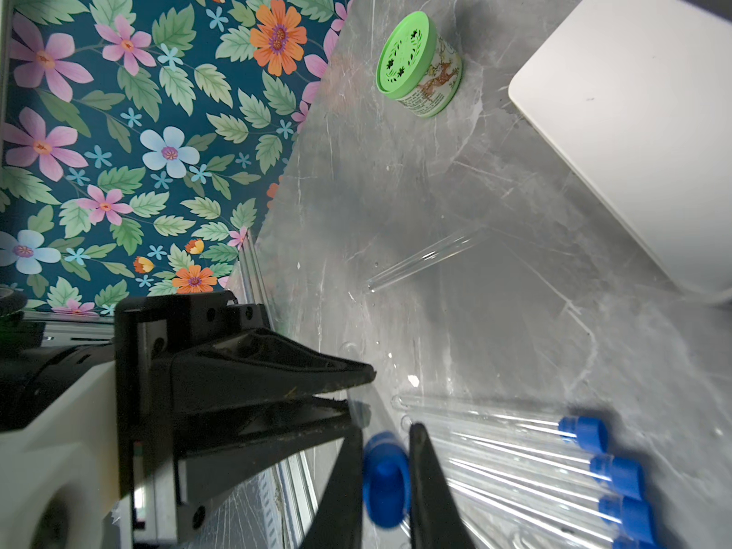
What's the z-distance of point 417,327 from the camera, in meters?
Around 0.272 meters.
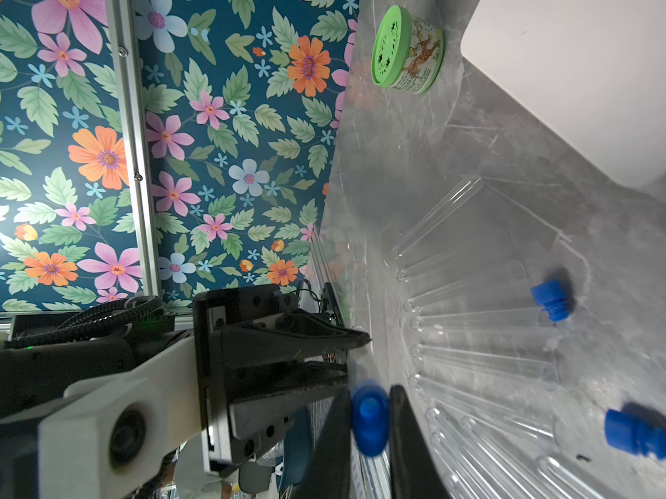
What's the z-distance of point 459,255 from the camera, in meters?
Around 0.236 meters.
